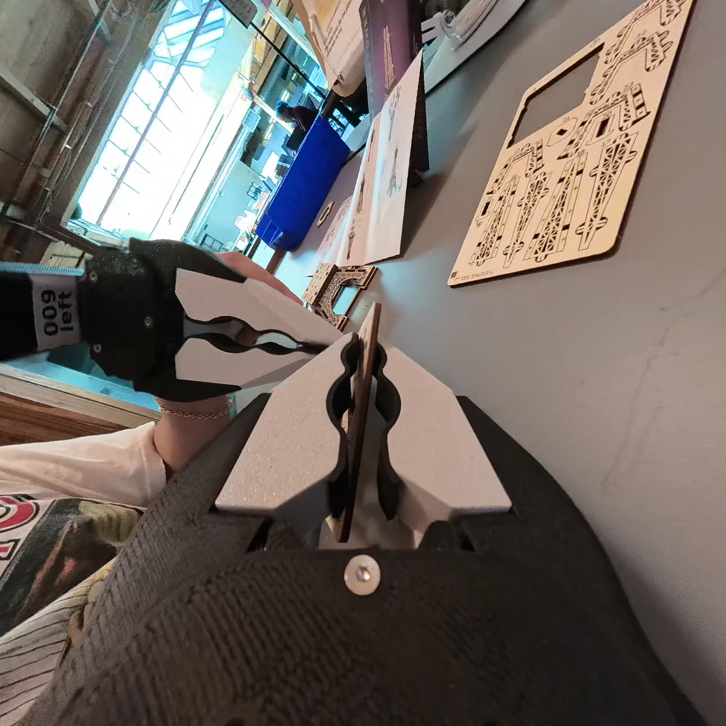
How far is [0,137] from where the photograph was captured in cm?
338.7

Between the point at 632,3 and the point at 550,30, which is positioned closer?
the point at 632,3

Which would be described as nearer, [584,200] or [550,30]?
[584,200]

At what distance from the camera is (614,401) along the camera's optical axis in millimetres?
100

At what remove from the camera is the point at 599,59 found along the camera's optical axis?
0.574 feet

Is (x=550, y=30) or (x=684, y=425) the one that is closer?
(x=684, y=425)

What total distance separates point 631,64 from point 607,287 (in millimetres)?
134

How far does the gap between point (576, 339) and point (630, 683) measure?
0.11 meters

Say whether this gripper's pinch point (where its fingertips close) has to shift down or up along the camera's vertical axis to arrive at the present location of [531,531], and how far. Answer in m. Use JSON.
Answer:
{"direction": "down", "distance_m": 0.047}

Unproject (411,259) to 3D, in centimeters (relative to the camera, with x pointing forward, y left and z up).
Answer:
(25.8, -4.1, 8.7)

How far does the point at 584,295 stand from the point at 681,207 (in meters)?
0.04

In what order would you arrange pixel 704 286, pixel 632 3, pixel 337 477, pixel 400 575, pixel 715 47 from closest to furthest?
pixel 400 575, pixel 337 477, pixel 704 286, pixel 715 47, pixel 632 3

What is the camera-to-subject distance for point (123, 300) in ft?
0.55

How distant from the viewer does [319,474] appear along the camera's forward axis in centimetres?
7.0

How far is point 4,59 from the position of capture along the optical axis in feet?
9.94

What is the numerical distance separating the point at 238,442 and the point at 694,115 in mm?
205

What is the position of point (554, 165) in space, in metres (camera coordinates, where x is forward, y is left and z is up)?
(0.167, -0.105, 0.108)

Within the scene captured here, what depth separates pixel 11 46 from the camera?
9.969 ft

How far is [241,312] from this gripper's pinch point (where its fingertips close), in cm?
6.3

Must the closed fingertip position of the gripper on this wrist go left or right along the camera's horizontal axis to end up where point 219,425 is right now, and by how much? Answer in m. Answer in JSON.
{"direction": "left", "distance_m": 0.159}

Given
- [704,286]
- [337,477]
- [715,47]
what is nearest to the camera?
[337,477]

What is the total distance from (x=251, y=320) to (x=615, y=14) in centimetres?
28.4

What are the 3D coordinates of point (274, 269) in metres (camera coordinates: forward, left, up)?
(0.961, 0.279, 0.297)

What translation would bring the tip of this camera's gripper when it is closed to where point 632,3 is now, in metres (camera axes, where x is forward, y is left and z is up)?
(0.024, -0.156, 0.194)

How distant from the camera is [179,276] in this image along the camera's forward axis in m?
0.16

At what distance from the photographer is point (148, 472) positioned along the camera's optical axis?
354mm

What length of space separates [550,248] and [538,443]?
0.304 ft
